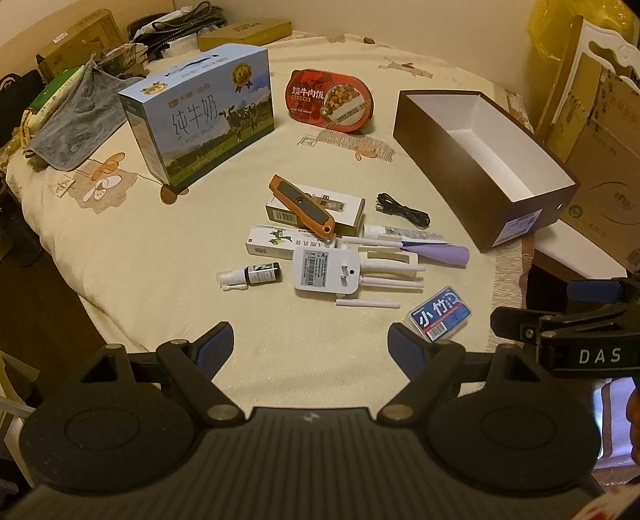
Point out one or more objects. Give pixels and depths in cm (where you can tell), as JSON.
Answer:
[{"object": "toothpaste box", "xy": [276, 240], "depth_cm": 42.9}, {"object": "blue milk carton box", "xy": [200, 116], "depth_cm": 46.8}, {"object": "orange utility knife", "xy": [302, 204], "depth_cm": 42.9}, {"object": "blue clear case", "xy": [439, 317]}, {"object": "empty brown shoebox", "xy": [448, 176], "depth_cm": 47.5}, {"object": "purple cone", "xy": [440, 253], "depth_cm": 41.4}]

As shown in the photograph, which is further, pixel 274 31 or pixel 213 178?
pixel 274 31

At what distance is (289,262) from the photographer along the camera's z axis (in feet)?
1.435

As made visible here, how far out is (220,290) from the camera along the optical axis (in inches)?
16.21

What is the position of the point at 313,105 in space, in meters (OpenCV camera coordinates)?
(0.006, -0.343, 0.625)

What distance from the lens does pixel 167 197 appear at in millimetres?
525

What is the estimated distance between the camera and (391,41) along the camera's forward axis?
102.1 cm

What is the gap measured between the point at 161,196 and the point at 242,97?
0.820 ft

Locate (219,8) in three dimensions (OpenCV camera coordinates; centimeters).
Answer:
(-50.4, -134.9, 116.3)

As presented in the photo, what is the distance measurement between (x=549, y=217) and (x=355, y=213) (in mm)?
396

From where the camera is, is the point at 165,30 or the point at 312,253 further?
the point at 165,30

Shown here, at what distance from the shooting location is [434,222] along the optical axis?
0.480 meters

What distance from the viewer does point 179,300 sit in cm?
40.2

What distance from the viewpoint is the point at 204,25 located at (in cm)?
110.3

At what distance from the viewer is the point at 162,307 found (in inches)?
15.56

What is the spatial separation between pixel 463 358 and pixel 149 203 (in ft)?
1.911

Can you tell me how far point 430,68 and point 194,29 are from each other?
3.665ft

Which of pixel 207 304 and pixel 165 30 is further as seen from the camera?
pixel 165 30
